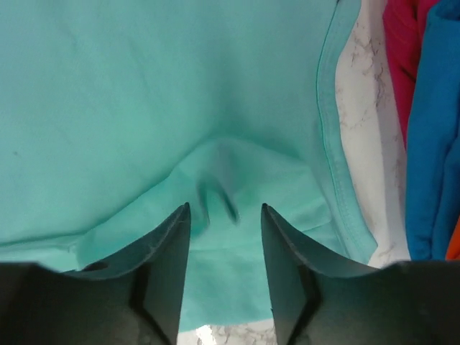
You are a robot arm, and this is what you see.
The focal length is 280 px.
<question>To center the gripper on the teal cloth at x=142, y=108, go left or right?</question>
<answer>That's left.</answer>
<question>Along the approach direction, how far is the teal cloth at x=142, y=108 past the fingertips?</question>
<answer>0.070 m forward.</answer>
